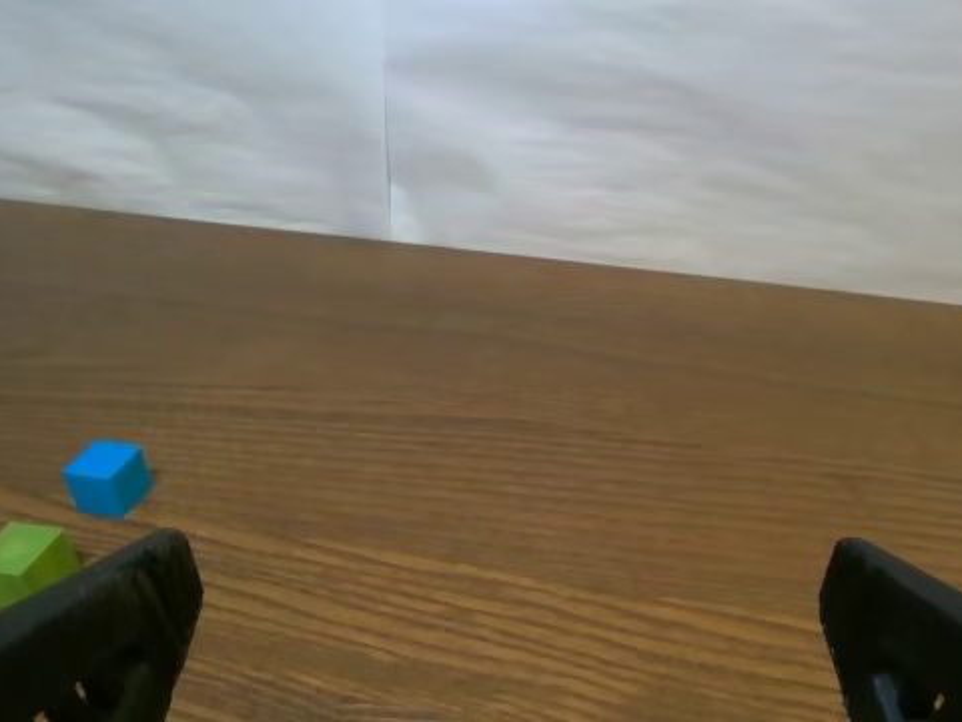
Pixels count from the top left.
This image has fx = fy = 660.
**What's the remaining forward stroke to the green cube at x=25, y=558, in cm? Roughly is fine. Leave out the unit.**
13

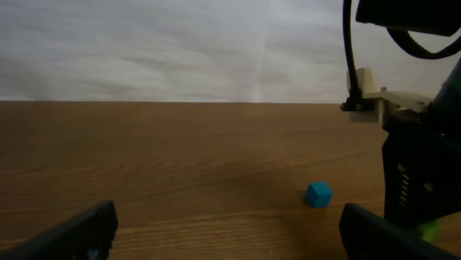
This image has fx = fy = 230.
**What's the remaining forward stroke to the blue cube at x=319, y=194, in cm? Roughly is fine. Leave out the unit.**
20

